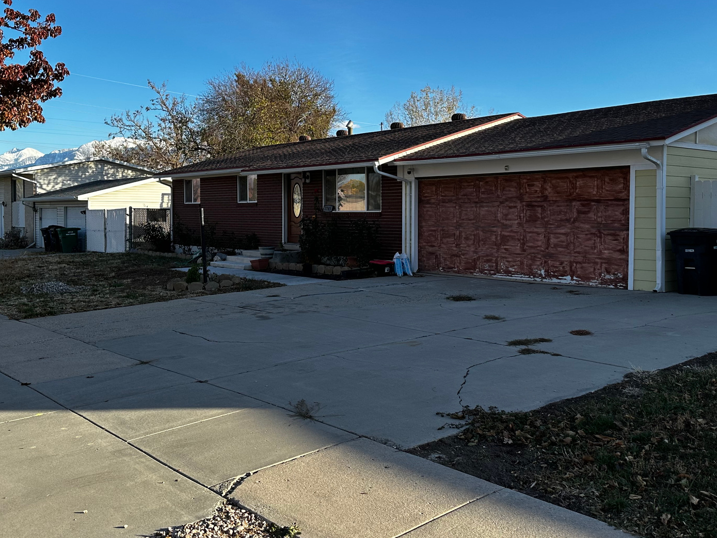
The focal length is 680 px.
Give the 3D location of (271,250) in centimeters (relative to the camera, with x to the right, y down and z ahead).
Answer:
(-246, -53, 1901)

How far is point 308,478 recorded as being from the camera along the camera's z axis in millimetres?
4064

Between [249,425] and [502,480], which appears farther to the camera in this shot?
[249,425]

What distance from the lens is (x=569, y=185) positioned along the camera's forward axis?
12.9 m

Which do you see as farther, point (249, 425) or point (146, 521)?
point (249, 425)

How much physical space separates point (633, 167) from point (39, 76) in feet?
33.5

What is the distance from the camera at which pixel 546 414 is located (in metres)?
5.12

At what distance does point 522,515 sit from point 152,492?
2047 millimetres

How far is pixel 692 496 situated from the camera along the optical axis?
3.66 metres

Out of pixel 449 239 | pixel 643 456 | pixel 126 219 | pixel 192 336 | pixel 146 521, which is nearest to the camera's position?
pixel 146 521

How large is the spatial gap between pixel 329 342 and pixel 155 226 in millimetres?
17851

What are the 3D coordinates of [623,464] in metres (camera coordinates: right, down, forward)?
(1.60, 1.17, 4.15)

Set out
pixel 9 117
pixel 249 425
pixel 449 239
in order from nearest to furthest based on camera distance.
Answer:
pixel 249 425 → pixel 9 117 → pixel 449 239

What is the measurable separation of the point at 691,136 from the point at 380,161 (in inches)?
245

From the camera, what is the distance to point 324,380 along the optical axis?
6.28 metres

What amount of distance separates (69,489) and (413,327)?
5.52m

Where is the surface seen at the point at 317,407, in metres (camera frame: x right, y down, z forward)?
(-0.32, 1.09, 5.42)

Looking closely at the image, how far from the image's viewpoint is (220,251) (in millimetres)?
20302

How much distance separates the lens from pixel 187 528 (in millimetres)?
3469

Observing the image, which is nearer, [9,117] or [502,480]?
[502,480]

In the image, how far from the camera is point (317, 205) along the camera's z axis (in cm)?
1819

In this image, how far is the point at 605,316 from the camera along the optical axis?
950cm

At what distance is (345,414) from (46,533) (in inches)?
91.0
